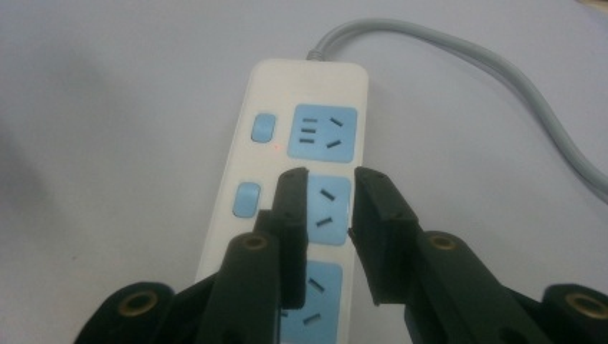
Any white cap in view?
nope
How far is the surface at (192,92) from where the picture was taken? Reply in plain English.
Its depth is about 22.0 centimetres.
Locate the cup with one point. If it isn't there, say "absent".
absent
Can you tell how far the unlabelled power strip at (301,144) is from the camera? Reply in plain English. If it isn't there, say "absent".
I'd estimate 16.3 centimetres.
